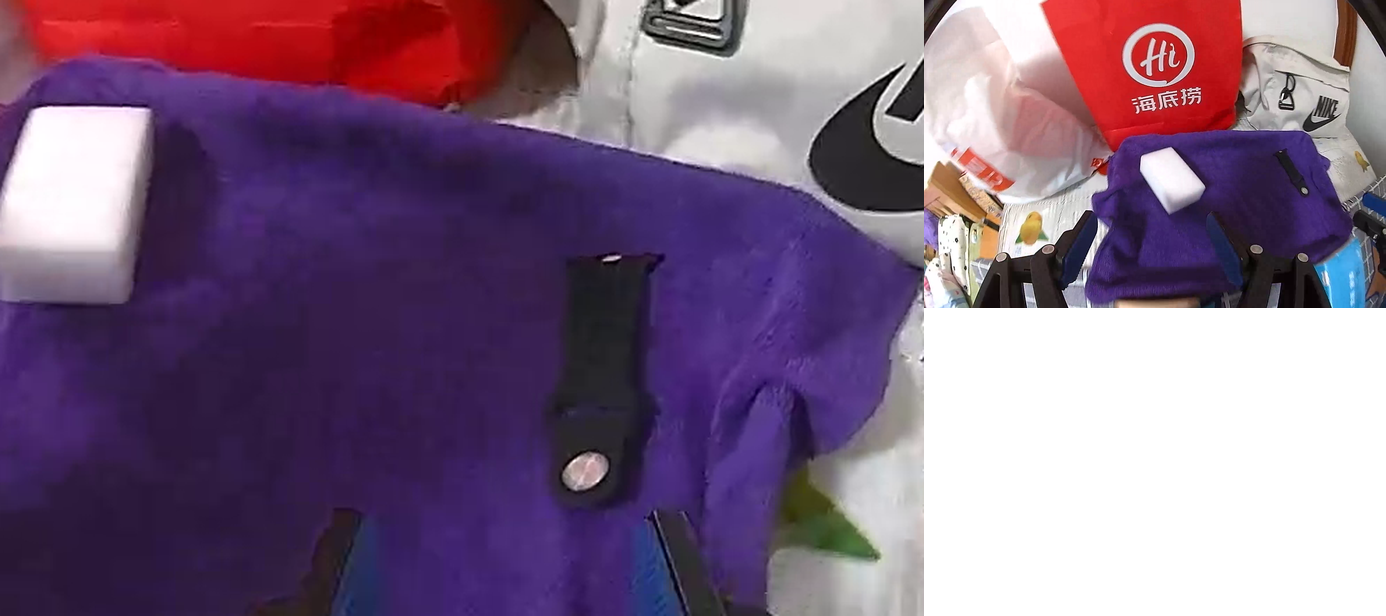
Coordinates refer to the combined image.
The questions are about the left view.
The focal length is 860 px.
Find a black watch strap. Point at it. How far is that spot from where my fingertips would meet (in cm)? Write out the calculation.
Where the fingertips would meet: at (513, 551), depth ~ 12.9 cm
Black watch strap: at (608, 372), depth ~ 25.8 cm
Forward = object depth - fingertip depth = 25.8 - 12.9 = 12.9 cm
Right of the fingertips ~ 3.0 cm
Down from the fingertips ~ -1.9 cm
Distance = sqrt(forward**2 + right**2 + down**2) = sqrt(12.9**2 + 3.0**2 + (-1.9)**2) = 13.4 cm
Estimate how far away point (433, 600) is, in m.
0.213
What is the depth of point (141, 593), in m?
0.217
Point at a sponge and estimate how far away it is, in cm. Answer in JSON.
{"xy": [73, 199], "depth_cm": 27.8}
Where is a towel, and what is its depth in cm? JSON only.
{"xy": [280, 398], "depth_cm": 26.0}
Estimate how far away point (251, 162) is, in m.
0.323
